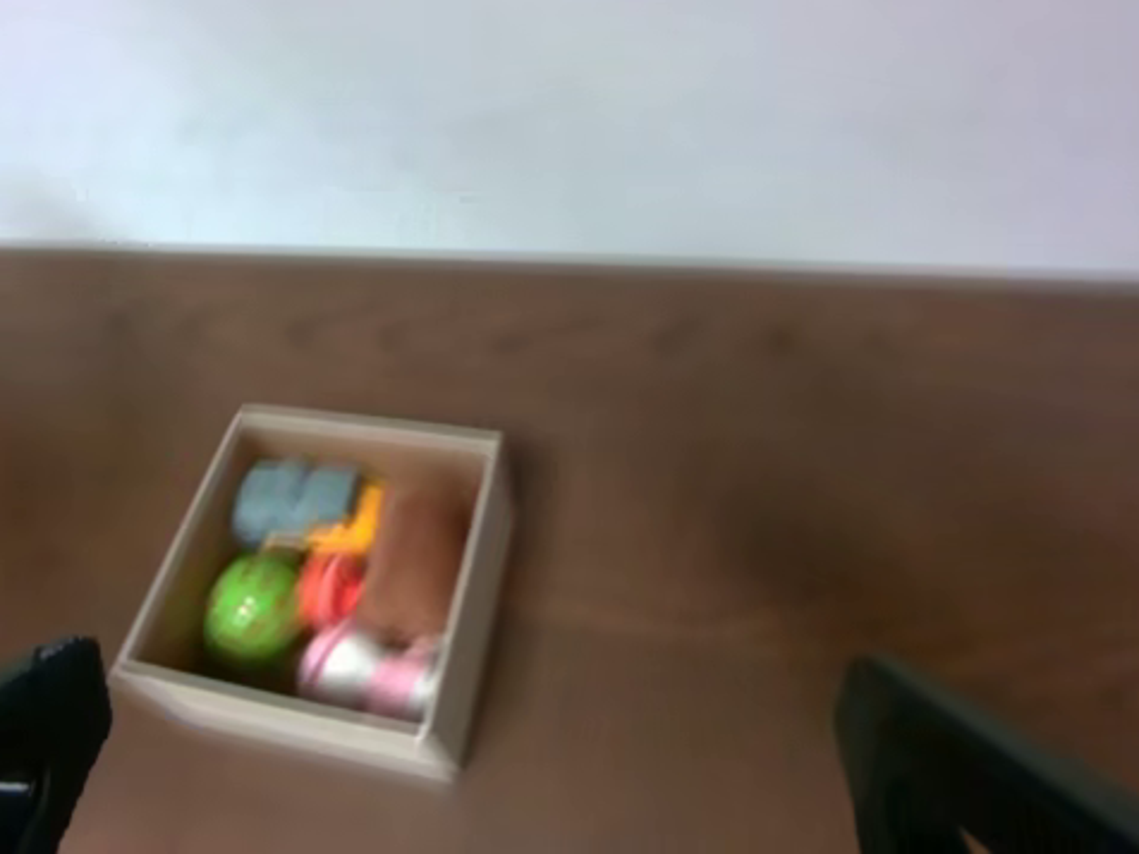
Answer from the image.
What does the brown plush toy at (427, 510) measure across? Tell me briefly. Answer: About 5.6 centimetres, judging by the image.
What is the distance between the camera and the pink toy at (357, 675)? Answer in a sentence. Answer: It's roughly 47.6 centimetres from the lens.
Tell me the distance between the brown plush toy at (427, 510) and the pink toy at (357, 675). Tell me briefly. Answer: About 10.9 centimetres apart.
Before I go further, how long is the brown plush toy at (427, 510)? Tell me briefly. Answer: 10.3 centimetres end to end.
